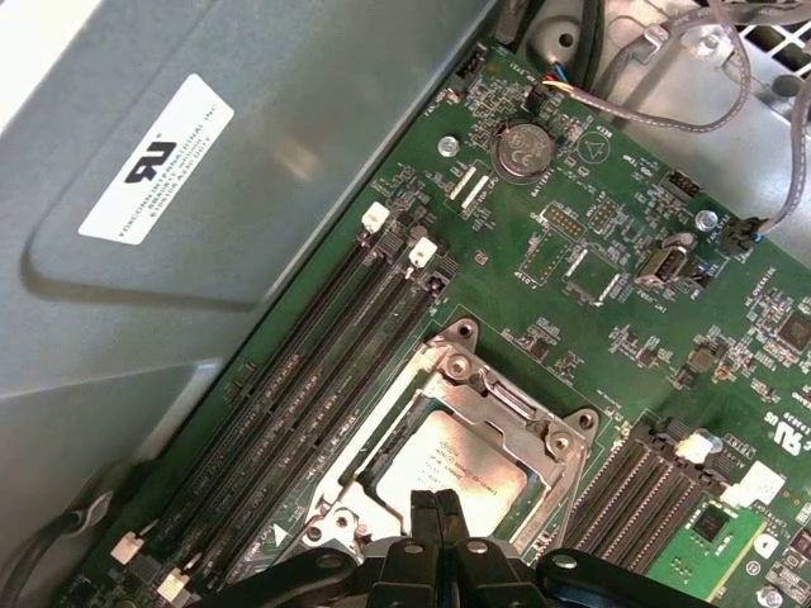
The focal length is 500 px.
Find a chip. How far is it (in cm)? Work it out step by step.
Location: (707, 526)
Edges: (701, 537), (720, 510)
Span in pixels = √((720 - 701)² + (537 - 510)²) = 33 px
Physical span ≈ 1.1 cm
Depth = focal length × physical span / span in pixels = 500 × 1.1 / 33 = 16.7 cm
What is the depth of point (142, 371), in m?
0.133
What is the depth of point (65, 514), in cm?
15.9
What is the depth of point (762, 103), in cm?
20.1
